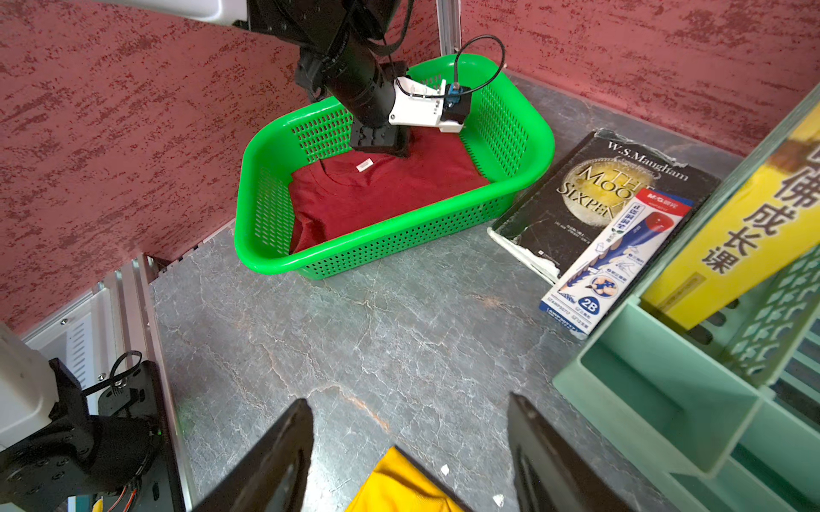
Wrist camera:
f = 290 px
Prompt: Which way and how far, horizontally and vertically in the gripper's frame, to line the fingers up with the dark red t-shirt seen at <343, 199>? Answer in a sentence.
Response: The in-plane displacement from the gripper axis to the dark red t-shirt seen at <343, 199> amounts to 9.6 centimetres left and 4.0 centimetres down.

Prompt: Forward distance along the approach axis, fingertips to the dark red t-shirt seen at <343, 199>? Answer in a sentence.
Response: The remaining forward travel before the fingers are even with the dark red t-shirt seen at <343, 199> is 35.3 centimetres.

